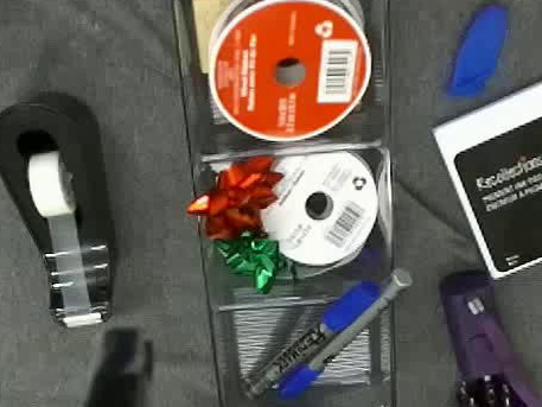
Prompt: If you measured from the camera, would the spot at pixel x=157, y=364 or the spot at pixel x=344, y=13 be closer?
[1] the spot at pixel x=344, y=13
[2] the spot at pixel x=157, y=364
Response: [1]

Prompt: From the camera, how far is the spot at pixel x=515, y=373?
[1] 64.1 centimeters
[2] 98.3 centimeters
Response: [1]

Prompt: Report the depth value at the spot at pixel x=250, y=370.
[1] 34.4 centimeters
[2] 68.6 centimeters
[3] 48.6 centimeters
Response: [2]

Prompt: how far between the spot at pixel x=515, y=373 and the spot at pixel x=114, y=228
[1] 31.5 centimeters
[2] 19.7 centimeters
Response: [1]

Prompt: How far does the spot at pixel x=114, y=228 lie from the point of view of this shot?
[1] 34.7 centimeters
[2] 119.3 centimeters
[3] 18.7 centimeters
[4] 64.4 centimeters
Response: [4]

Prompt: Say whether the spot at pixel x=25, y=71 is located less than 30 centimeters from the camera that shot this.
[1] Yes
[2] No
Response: [2]

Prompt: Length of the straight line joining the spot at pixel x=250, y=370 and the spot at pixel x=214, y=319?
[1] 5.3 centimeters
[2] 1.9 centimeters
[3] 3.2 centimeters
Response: [1]

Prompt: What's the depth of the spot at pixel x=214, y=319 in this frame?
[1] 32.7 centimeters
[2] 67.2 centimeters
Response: [2]

